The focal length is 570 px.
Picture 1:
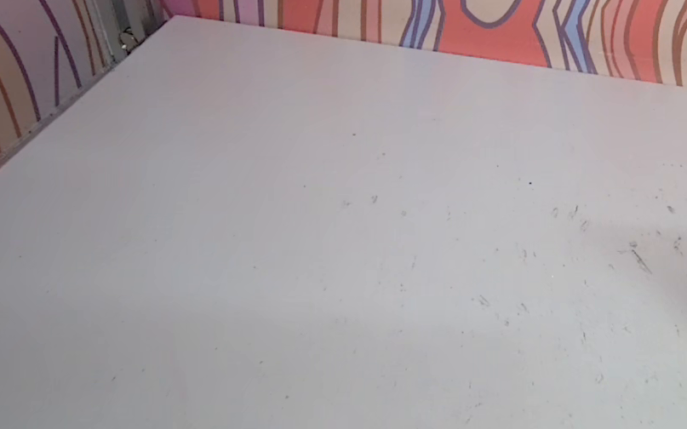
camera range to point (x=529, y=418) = 199 millimeters.
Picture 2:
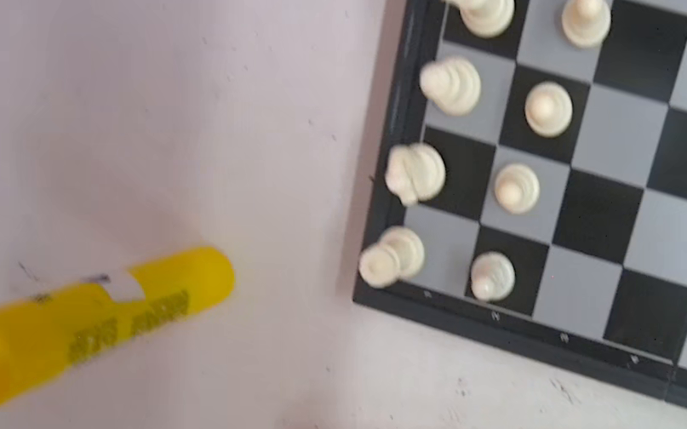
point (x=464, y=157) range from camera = 205 millimeters.
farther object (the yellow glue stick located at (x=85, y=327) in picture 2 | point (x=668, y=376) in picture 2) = The yellow glue stick located at (x=85, y=327) in picture 2.
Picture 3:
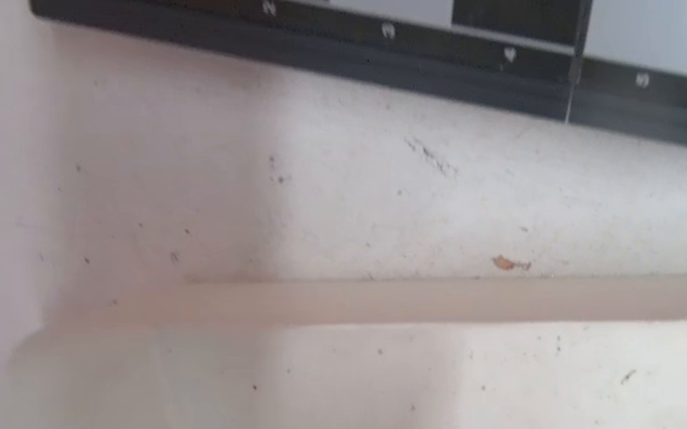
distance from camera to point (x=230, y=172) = 182 millimeters.
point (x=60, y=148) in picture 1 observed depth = 348 millimeters.
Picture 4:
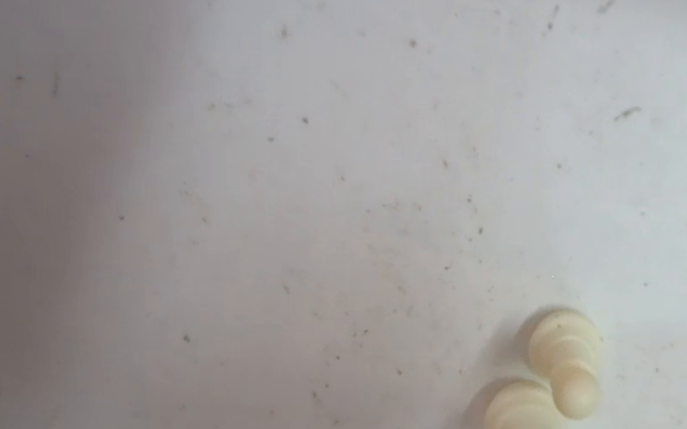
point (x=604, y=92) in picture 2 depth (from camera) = 181 millimeters.
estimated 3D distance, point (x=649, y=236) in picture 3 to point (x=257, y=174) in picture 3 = 111 millimeters.
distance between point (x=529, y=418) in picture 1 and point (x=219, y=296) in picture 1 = 135 millimeters.
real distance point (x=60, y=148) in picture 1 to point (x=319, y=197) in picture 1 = 131 millimeters.
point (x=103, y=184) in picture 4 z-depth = 135 millimeters.
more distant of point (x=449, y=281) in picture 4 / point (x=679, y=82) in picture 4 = Point (x=449, y=281) in picture 4.
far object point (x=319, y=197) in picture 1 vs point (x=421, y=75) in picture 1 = Point (x=421, y=75) in picture 1.
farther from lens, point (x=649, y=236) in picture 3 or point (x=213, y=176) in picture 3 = Point (x=213, y=176) in picture 3.
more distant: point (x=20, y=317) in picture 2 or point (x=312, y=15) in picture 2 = Point (x=312, y=15) in picture 2.
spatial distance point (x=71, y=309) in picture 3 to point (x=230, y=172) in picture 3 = 76 millimeters.
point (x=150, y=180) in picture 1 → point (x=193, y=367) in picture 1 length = 119 millimeters.
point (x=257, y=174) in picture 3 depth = 179 millimeters.
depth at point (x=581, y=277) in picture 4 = 113 millimeters.
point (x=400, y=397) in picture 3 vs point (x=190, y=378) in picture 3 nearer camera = Point (x=400, y=397) in picture 3.
